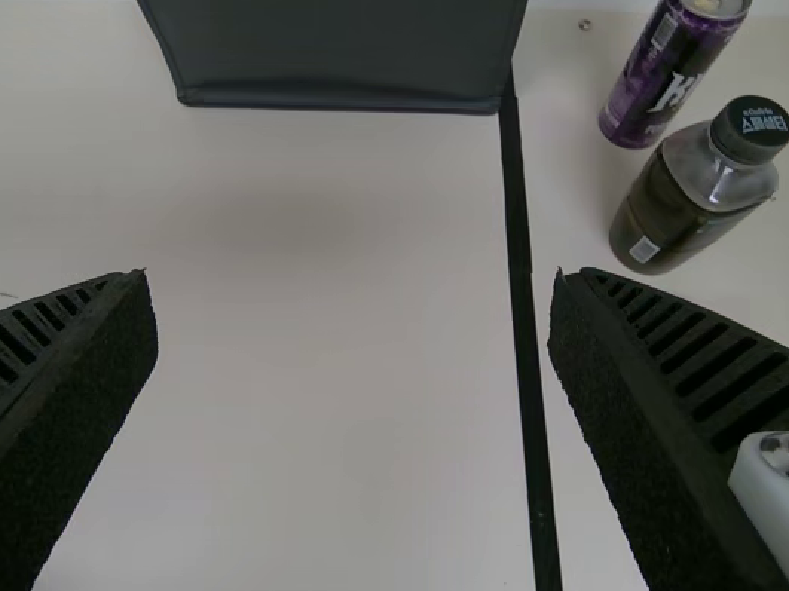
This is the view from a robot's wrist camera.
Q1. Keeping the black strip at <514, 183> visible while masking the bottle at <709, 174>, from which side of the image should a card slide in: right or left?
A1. right

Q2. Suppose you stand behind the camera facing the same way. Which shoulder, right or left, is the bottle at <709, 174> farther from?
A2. left

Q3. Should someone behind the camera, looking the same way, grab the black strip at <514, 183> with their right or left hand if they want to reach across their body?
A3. left

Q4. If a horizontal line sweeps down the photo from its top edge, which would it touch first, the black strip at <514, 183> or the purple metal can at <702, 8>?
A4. the purple metal can

